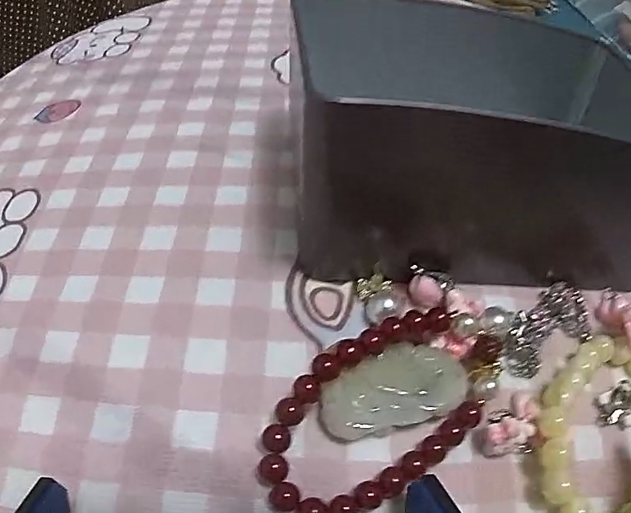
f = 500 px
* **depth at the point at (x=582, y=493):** 4.8 in
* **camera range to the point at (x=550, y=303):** 6.5 in
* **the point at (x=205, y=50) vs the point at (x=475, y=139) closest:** the point at (x=475, y=139)
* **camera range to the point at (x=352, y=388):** 5.2 in
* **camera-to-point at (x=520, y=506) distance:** 4.7 in
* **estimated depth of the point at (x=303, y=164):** 5.5 in
